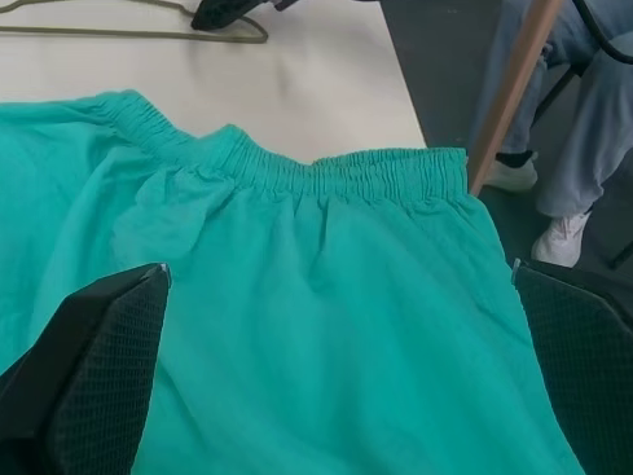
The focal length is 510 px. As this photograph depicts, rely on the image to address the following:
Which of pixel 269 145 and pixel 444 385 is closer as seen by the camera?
pixel 444 385

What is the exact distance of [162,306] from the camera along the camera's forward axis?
0.100 m

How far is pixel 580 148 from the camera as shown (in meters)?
1.051

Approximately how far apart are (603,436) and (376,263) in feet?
0.495

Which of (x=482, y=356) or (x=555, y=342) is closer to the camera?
(x=555, y=342)

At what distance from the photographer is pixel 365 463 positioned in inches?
6.61

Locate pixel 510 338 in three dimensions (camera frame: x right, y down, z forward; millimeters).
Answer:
(79, 41, 209)

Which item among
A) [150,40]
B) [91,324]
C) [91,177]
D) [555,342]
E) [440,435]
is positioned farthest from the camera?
[150,40]

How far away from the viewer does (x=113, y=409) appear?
0.073 meters

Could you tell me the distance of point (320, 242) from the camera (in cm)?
23.8

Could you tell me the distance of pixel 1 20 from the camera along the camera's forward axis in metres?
0.407

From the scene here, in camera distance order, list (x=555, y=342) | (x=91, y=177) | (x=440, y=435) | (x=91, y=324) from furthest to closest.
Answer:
(x=91, y=177)
(x=440, y=435)
(x=555, y=342)
(x=91, y=324)

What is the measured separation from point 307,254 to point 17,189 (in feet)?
0.481

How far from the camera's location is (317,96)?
0.357 m

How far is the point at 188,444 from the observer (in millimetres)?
170

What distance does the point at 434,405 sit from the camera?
0.194m

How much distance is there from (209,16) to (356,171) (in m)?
0.215

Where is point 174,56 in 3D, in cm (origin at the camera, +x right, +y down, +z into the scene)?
(-10.8, -13.8, 38.4)

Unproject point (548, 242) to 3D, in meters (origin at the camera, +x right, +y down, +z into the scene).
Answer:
(0.574, 0.013, 1.274)

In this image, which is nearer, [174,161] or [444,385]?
[444,385]

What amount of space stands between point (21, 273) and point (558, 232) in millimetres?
1250

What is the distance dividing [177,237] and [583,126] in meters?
1.028

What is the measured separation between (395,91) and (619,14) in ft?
2.856
